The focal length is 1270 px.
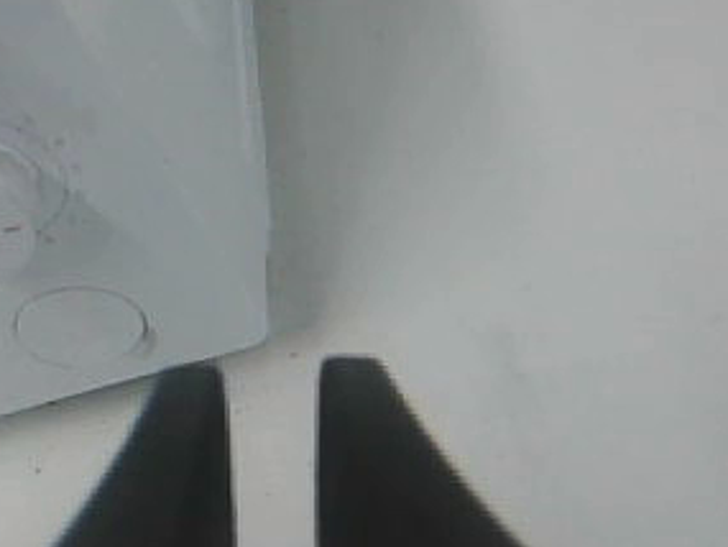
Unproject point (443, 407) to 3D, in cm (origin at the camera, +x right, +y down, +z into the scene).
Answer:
(2.0, 3.5, 34.6)

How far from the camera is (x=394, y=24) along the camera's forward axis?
1.441ft

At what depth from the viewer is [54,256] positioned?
31.7 centimetres

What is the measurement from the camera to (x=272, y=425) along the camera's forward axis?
0.354m

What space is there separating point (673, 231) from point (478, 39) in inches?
4.01

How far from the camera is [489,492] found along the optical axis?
1.080ft

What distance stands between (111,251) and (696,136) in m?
0.174

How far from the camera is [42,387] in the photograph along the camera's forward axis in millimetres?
358

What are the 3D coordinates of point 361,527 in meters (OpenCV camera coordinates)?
(0.000, 0.018, 0.095)

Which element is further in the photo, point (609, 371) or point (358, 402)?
point (609, 371)

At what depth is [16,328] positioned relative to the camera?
336 millimetres

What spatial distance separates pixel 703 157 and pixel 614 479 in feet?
0.341

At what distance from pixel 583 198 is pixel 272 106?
0.112 m

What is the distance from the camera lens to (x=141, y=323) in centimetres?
34.5

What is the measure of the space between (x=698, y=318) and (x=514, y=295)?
4.8 centimetres

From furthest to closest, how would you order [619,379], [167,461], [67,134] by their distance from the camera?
[619,379] > [67,134] > [167,461]

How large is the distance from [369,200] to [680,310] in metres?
0.098

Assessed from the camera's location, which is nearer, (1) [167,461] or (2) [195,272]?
(1) [167,461]

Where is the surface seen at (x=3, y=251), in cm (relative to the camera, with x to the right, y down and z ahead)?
(-8.4, -0.5, 29.5)

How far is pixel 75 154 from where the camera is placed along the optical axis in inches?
11.46

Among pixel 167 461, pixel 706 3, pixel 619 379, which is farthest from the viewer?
pixel 706 3

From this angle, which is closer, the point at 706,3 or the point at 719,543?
the point at 719,543

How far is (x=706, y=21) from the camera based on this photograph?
0.407 m
